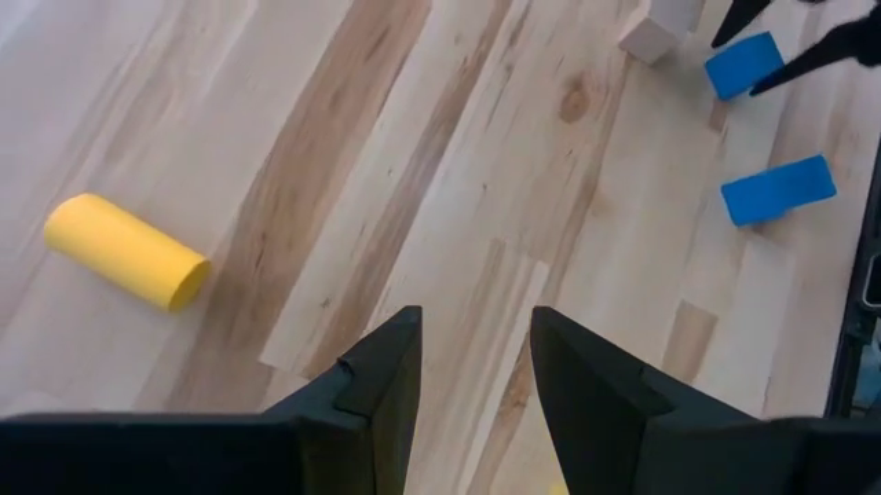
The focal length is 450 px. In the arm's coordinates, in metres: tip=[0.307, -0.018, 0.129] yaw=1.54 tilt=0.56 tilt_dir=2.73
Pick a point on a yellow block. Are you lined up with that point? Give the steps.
Yellow block: at (92, 231)
Where the gripper would land: (403, 328)
Offset right in the picture: about -0.143 m
Offset up in the picture: about 0.042 m
Picture right, in the arm's axes = (cos(yaw), sin(yaw)) = (cos(1.54), sin(1.54)) = (0.031, 1.000)
Picture up, in the arm's axes = (-sin(yaw), cos(yaw)) = (-1.000, 0.031)
Move = offset right * picture right + offset up * picture up = -0.143 * (0.031, 1.000) + 0.042 * (-1.000, 0.031) = (-0.046, -0.142) m
New position = tip + move = (0.307, -0.018) + (-0.046, -0.142) = (0.261, -0.160) m
Length of the move = sqrt((-0.046)^2 + (-0.142)^2) = 0.149 m
Lined up (within 0.02 m)? 0.149 >= 0.02, so no
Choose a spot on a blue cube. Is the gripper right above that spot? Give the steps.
Blue cube: at (750, 59)
Where the gripper would land: (403, 328)
Offset right in the picture: about 0.230 m
Offset up in the picture: about 0.179 m
Picture right, in the arm's axes = (cos(yaw), sin(yaw)) = (cos(1.54), sin(1.54)) = (0.031, 1.000)
Picture up, in the arm's axes = (-sin(yaw), cos(yaw)) = (-1.000, 0.031)
Move = offset right * picture right + offset up * picture up = 0.230 * (0.031, 1.000) + 0.179 * (-1.000, 0.031) = (-0.172, 0.236) m
New position = tip + move = (0.307, -0.018) + (-0.172, 0.236) = (0.135, 0.218) m
Length of the move = sqrt((-0.172)^2 + 0.236^2) = 0.292 m
Lined up (within 0.02 m)? 0.292 >= 0.02, so no
